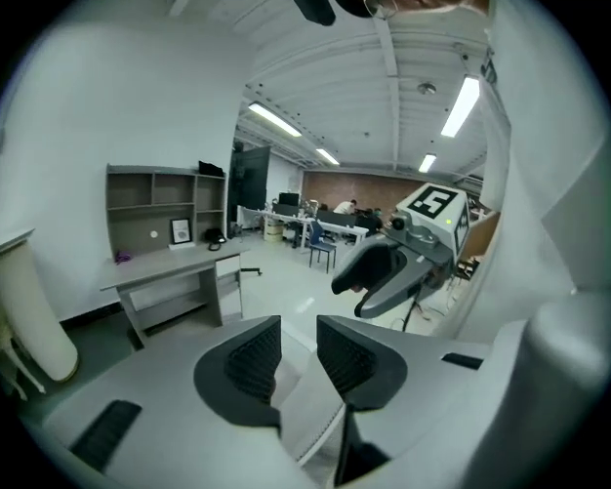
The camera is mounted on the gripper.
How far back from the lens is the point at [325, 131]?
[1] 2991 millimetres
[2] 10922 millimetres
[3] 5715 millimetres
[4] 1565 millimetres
1
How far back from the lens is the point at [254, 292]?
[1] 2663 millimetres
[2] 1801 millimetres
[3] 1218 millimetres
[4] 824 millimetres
2
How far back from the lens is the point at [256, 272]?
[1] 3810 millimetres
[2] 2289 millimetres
2
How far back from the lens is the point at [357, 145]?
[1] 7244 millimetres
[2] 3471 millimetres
2
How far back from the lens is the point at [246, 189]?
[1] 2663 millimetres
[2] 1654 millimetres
2
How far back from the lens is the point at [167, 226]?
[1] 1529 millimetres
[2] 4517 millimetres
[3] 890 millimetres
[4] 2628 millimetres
3
